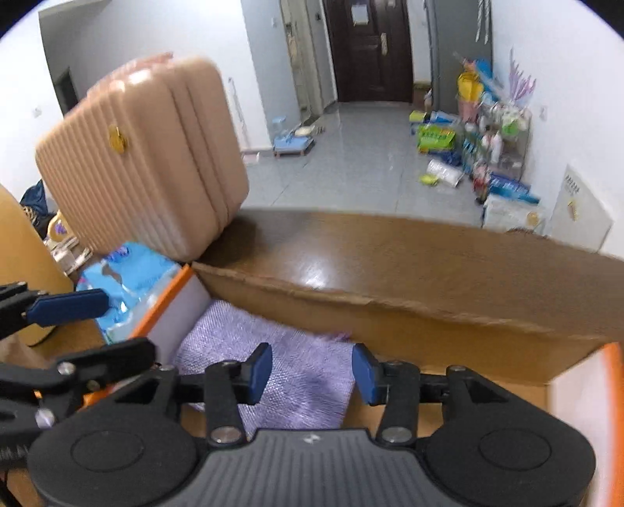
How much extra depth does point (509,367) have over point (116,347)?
3.0 inches
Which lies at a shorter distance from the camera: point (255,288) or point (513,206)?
Point (255,288)
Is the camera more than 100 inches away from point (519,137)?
No
